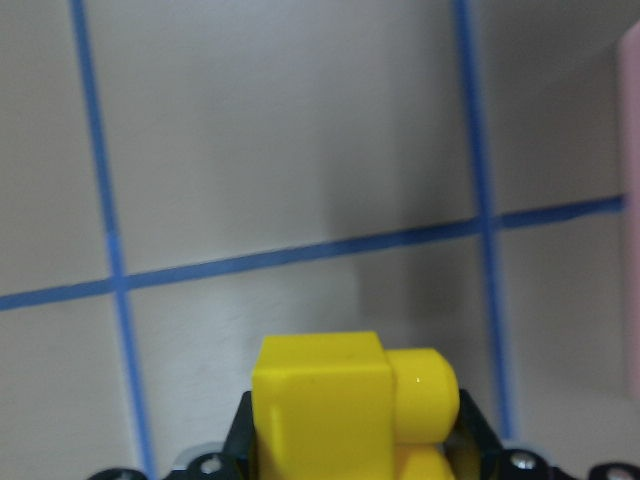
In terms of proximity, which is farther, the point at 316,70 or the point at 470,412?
the point at 316,70

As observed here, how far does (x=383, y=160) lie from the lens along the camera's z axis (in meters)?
0.28

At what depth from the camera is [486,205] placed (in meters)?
0.28

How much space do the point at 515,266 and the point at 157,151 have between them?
9.16 inches

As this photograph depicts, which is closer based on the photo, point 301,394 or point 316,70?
point 301,394

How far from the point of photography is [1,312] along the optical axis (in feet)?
1.03

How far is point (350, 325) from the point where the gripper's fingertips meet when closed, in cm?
13.1

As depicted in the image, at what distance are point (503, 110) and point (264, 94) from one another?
5.64 inches

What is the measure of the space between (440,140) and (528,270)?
0.309ft

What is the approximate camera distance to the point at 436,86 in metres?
0.28

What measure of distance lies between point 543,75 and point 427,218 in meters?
0.10

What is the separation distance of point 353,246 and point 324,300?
3.9cm

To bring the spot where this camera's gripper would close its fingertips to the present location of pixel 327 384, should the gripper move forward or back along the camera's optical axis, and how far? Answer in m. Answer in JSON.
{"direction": "back", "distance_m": 0.023}

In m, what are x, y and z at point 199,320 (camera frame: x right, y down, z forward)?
(-0.080, 0.051, 0.300)

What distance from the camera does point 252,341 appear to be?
11.74 inches

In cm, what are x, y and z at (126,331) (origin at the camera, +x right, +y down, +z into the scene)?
(-12.9, 5.9, 30.5)

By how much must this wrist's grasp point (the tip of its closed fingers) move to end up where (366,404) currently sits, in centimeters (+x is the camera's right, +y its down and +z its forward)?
(0.0, -1.0, -2.4)

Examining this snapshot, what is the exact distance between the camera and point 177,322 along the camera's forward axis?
0.30 meters

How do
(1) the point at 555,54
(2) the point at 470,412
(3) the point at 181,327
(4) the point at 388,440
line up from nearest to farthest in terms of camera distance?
(4) the point at 388,440 < (2) the point at 470,412 < (1) the point at 555,54 < (3) the point at 181,327

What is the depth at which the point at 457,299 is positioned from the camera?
283mm

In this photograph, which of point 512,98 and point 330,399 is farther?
point 512,98

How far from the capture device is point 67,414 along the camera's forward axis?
0.31 metres

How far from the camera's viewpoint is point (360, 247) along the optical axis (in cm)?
28.6

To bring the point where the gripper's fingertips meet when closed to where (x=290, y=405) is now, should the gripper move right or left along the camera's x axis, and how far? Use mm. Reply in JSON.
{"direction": "left", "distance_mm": 22}

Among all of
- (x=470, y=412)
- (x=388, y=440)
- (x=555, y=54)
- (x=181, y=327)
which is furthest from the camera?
(x=181, y=327)

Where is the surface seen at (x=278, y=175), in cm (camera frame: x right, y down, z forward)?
(-2.7, -4.1, 28.8)

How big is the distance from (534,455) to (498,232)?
18.6 centimetres
